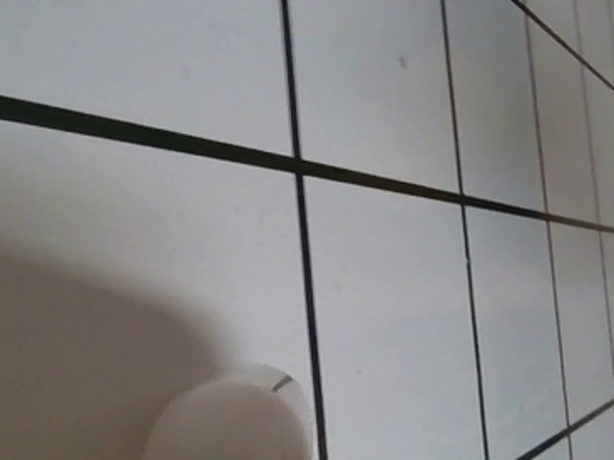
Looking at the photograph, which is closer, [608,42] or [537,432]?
[537,432]

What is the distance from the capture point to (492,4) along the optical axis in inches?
11.94

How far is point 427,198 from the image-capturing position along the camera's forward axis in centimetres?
22.4

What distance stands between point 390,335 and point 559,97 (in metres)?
0.23

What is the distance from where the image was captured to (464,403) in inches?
8.88

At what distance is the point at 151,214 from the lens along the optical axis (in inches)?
4.85

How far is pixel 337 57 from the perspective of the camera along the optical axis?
18.9cm

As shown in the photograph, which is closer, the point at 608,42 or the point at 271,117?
the point at 271,117

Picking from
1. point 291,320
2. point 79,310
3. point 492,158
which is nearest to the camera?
point 79,310

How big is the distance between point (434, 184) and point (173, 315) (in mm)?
129

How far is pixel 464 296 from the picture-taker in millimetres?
237

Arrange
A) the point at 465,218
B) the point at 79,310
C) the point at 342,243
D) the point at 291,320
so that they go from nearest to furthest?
the point at 79,310 < the point at 291,320 < the point at 342,243 < the point at 465,218

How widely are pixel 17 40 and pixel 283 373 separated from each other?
0.09 m

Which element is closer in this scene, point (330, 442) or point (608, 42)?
point (330, 442)

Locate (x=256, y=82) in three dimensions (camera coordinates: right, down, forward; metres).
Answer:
(-0.012, -0.034, 0.156)

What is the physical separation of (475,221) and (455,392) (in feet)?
0.22

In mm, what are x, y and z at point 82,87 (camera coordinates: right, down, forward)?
(-39, -25, 114)

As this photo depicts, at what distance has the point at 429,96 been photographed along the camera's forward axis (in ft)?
0.77

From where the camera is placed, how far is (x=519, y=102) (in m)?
0.32

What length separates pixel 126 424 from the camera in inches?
4.35

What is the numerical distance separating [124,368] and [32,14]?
6.2cm

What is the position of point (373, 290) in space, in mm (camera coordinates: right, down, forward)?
(18, 17, 187)

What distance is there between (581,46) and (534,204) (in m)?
0.16
